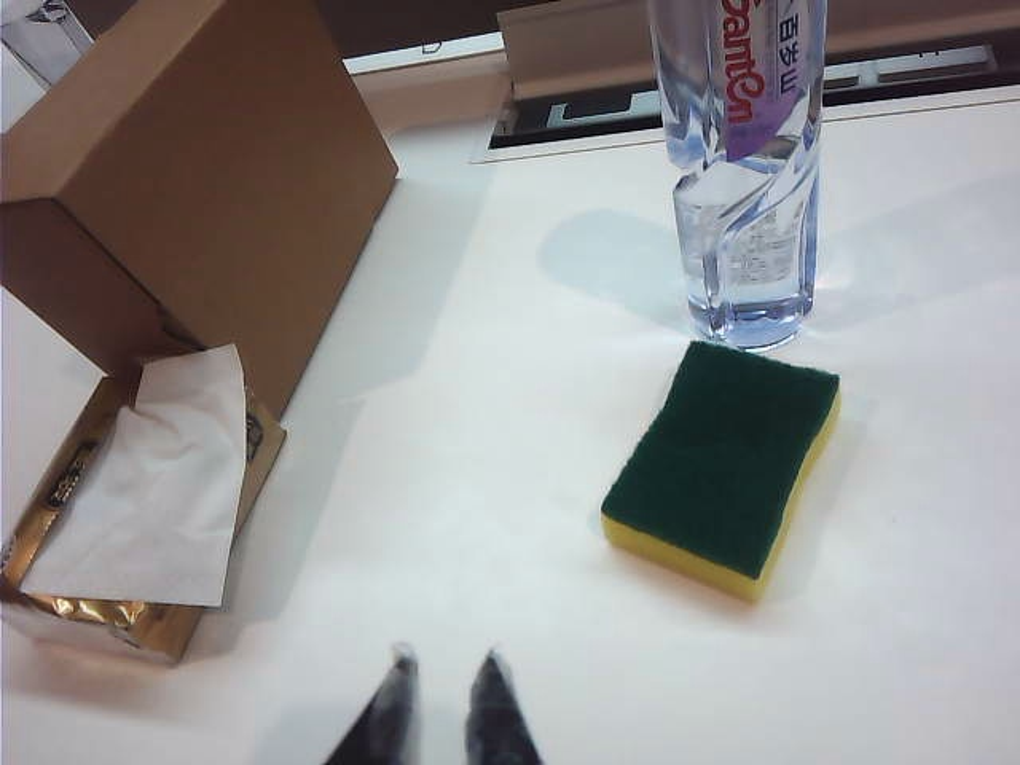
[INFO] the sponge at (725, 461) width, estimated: 6.7 cm.
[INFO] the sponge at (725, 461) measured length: 10.5 cm.
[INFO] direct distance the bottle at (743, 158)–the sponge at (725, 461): 12.4 cm.
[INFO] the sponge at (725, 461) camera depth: 31.0 cm.
